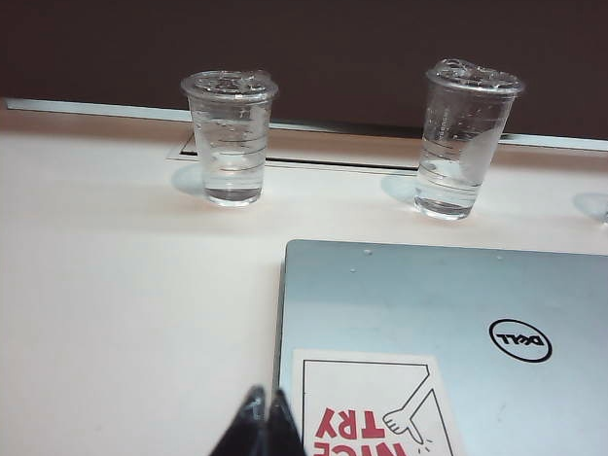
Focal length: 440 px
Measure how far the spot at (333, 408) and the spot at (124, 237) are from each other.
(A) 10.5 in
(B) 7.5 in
(A) 10.5 in
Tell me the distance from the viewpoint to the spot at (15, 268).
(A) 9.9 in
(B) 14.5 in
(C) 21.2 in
(B) 14.5 in
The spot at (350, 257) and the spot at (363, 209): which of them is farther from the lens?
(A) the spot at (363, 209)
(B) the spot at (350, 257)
(A) the spot at (363, 209)
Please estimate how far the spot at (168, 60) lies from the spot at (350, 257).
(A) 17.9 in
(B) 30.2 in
(A) 17.9 in
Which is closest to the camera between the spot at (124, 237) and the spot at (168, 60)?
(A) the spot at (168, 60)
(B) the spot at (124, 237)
(B) the spot at (124, 237)
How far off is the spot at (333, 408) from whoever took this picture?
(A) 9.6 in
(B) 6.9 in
(A) 9.6 in
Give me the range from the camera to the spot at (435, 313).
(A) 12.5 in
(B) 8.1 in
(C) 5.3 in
(A) 12.5 in
